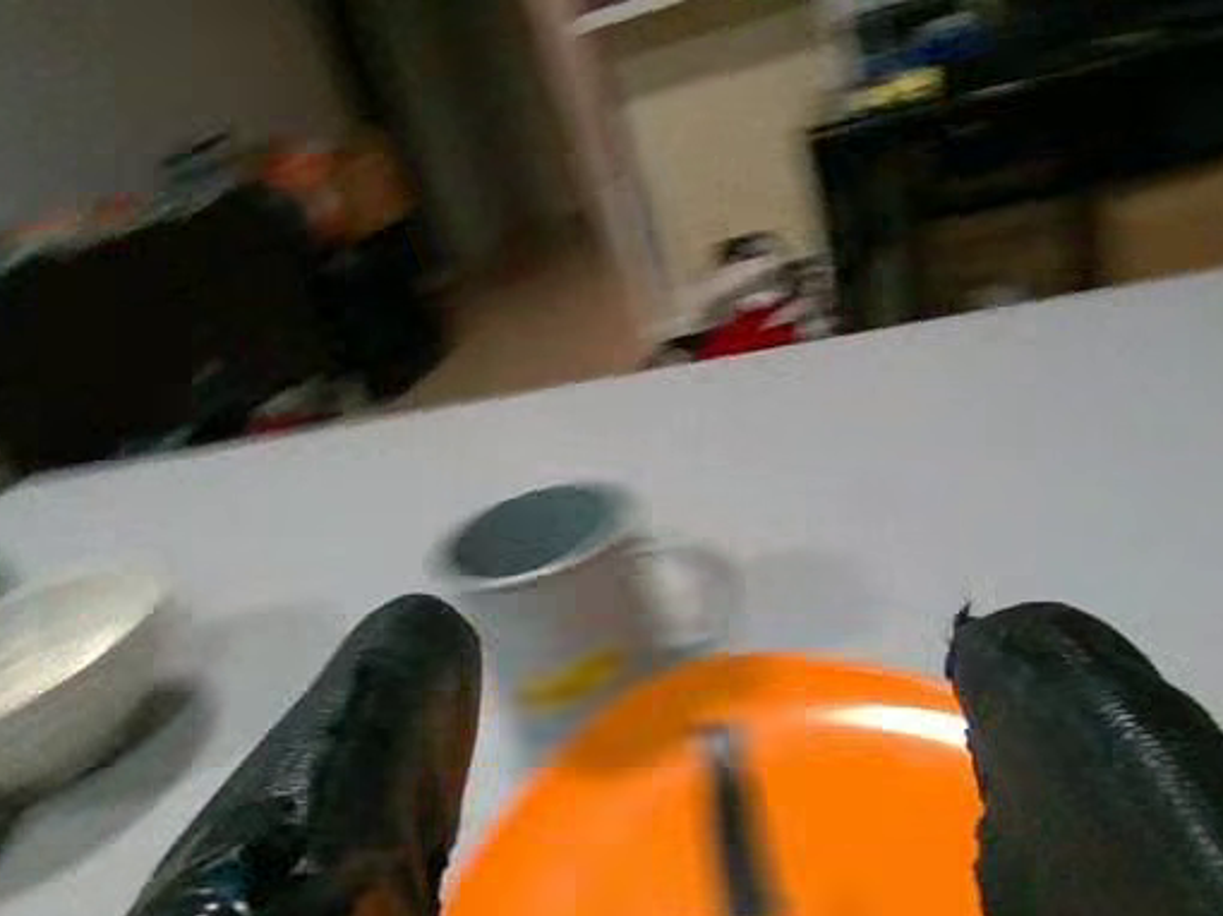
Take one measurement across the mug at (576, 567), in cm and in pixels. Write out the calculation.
Real span ≈ 9.1 cm
Opposite edges: (531, 493), (643, 675)
Apparent span = sqrt((643 - 531)^2 + (675 - 493)^2) = 214 px
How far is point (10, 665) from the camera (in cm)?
53.1
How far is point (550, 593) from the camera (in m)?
0.366
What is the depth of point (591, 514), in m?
0.412
